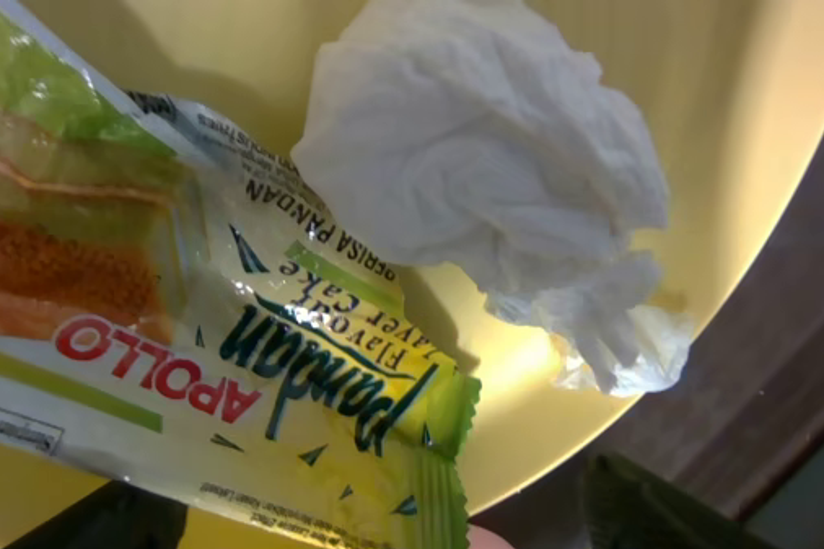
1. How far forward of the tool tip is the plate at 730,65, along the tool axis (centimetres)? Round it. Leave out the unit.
4
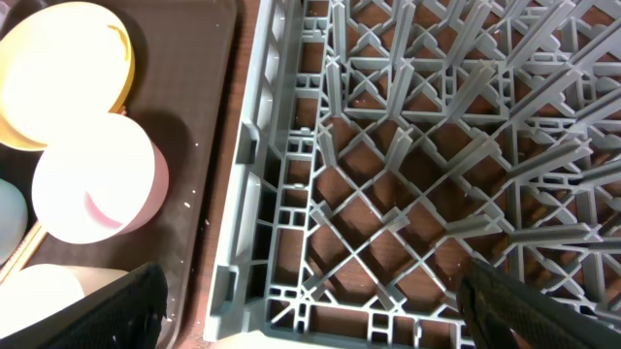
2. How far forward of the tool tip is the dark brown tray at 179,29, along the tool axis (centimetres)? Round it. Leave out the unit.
33
